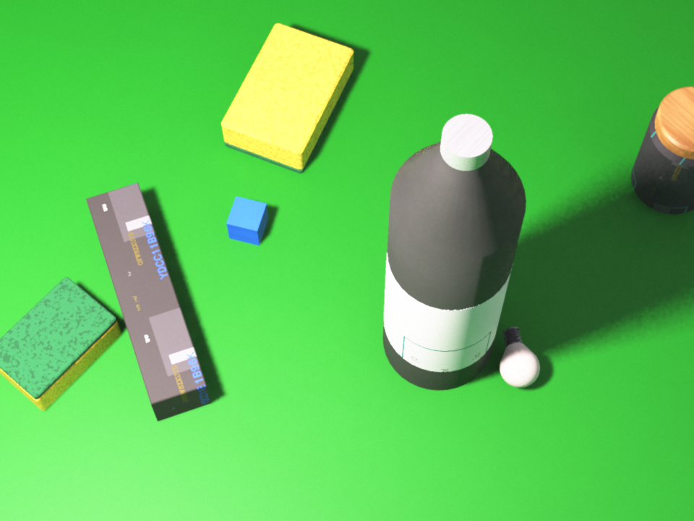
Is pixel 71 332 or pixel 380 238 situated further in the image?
pixel 380 238

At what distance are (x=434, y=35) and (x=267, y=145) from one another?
0.20 meters

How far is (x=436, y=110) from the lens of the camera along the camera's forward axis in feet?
3.84

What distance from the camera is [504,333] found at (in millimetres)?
1060

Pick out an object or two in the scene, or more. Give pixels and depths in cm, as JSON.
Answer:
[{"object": "bulb", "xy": [517, 360], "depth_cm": 103.3}, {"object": "sponge", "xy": [288, 98], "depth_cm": 113.3}]

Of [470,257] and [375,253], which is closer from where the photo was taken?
[470,257]

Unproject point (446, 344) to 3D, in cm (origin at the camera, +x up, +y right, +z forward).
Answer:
(-6.0, 7.2, 96.9)

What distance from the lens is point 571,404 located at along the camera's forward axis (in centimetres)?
104.9

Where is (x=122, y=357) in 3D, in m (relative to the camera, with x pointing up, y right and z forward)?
(-0.077, -0.179, 1.068)

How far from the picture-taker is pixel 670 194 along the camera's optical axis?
1.09 metres

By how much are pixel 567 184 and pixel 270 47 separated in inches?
11.05

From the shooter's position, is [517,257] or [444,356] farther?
[517,257]

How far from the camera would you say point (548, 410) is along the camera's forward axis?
104.7cm

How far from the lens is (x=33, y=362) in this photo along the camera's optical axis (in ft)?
3.39

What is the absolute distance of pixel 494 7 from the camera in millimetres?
1217

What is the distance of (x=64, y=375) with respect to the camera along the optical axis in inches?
40.79

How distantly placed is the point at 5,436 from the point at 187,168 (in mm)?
272

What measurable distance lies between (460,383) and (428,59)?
0.31 metres
